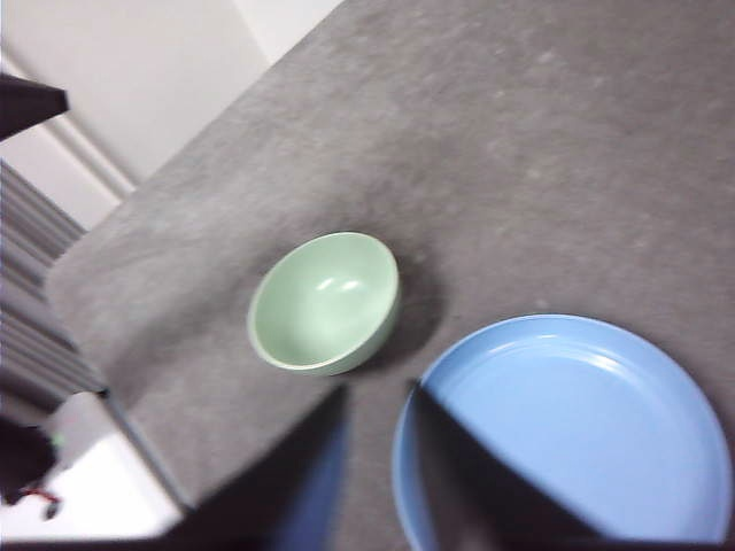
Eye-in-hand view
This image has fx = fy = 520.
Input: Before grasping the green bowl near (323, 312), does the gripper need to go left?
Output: Yes.
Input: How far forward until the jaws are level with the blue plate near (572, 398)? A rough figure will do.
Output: Looks like 0.20 m.
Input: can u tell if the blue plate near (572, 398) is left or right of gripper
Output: Going by the photo, right.
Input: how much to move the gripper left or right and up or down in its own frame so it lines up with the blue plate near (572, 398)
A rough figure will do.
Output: Go 0.14 m right and 0.14 m down.
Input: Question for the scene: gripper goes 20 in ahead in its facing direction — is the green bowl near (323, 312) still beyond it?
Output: No.
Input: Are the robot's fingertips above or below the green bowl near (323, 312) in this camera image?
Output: In the camera image, the robot's fingertips are below the green bowl near (323, 312).
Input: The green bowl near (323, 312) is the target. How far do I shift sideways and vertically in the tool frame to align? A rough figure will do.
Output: Shift 0.05 m left and 0.14 m down.
